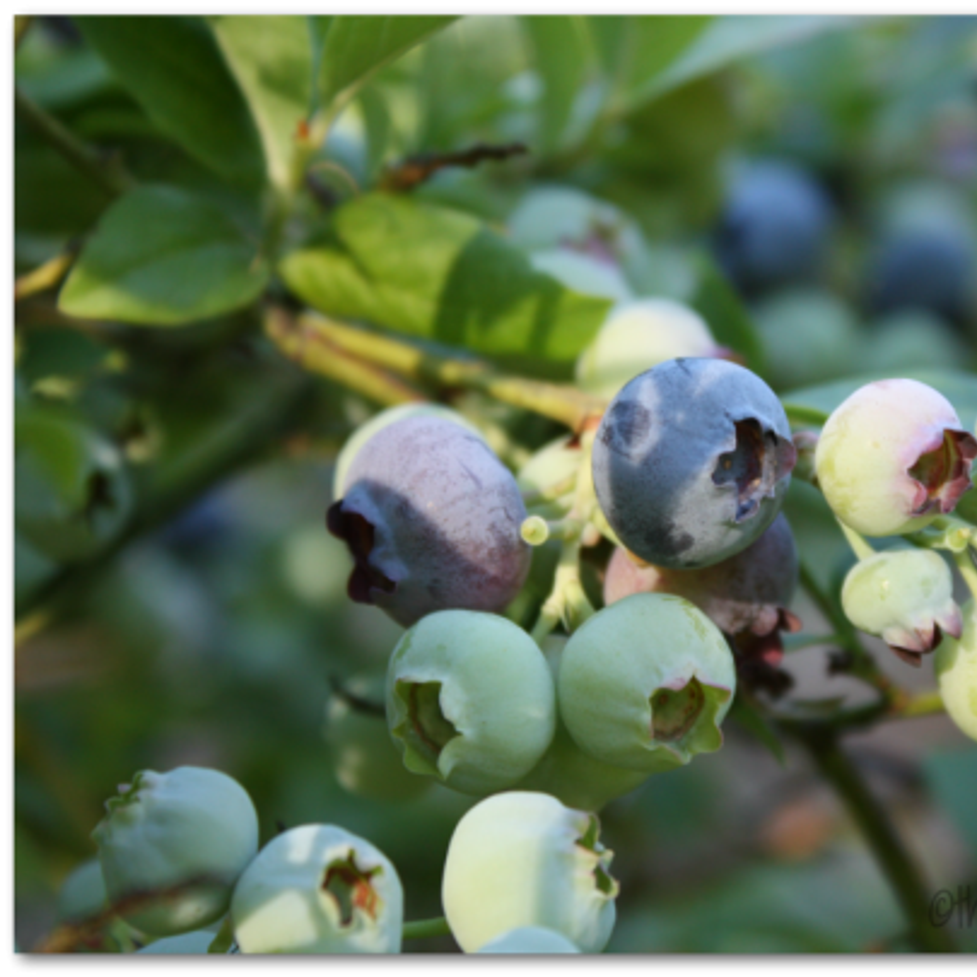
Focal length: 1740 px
the green leaf near <442, 283> / the blueberry near <693, 461> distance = 0.03 m
the green leaf near <442, 283> depth value = 0.13 m
proximity winner the stem near <459, 372> vs the blueberry near <693, 461> = the blueberry
the spot at pixel <215, 823> range from camera = 0.11 m
